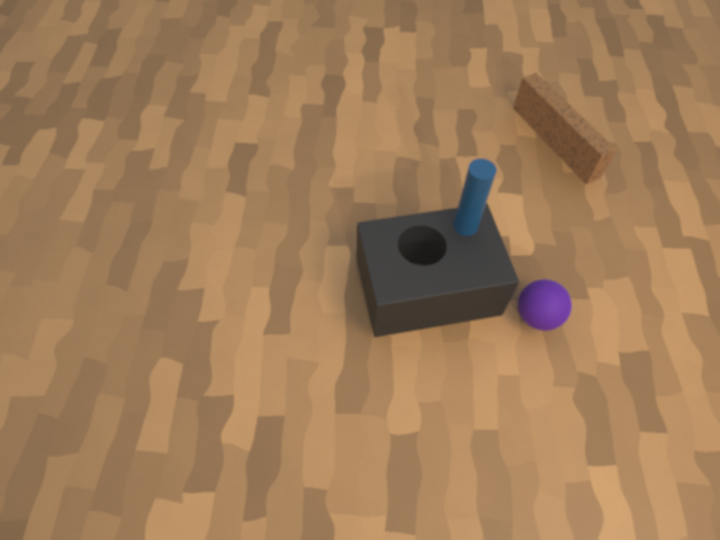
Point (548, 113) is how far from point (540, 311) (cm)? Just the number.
22.0

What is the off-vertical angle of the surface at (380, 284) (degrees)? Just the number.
90

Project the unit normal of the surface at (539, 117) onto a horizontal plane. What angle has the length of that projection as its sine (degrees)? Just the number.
90

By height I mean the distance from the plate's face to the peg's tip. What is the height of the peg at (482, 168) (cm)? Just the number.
6.4

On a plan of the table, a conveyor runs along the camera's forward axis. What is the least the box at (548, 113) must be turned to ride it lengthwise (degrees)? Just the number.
29

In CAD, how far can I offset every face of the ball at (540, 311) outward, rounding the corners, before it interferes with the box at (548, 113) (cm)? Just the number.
13.6

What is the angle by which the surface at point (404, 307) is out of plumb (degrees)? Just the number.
0

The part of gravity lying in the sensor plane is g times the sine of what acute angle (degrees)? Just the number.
32

